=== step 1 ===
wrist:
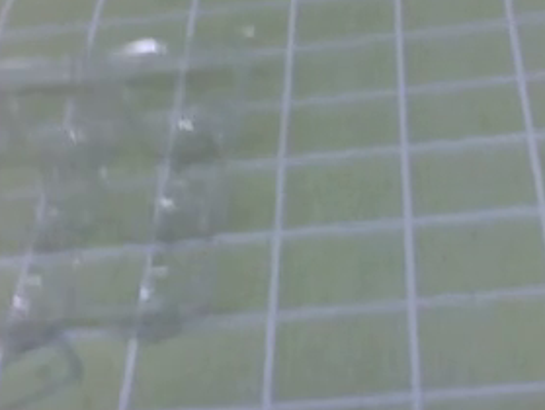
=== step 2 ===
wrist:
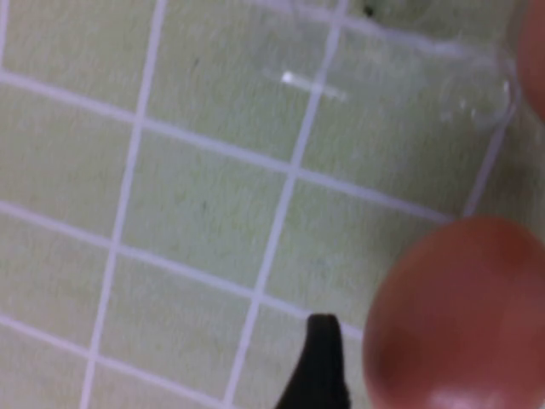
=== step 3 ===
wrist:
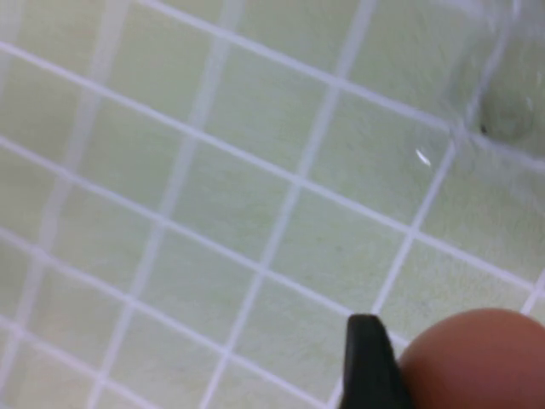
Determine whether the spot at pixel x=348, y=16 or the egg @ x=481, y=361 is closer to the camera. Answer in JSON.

{"estimate": "egg @ x=481, y=361"}

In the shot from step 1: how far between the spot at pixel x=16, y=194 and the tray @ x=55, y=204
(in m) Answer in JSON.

{"estimate_m": 0.020}

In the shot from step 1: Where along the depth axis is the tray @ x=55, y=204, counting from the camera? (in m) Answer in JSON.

{"estimate_m": 0.473}

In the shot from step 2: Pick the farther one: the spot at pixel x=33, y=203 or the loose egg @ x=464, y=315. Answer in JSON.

{"estimate": "spot at pixel x=33, y=203"}

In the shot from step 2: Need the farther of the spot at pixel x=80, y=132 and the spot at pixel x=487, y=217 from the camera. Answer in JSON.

{"estimate": "spot at pixel x=80, y=132"}

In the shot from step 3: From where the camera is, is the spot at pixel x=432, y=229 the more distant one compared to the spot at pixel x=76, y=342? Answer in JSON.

{"estimate": false}

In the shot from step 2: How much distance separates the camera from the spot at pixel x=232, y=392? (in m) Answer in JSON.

{"estimate_m": 0.179}

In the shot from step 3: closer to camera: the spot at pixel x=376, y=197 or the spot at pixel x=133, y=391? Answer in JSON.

{"estimate": "spot at pixel x=376, y=197"}

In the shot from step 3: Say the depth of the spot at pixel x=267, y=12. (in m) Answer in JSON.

{"estimate_m": 0.216}

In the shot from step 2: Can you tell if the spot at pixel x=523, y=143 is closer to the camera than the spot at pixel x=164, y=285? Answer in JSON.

{"estimate": true}

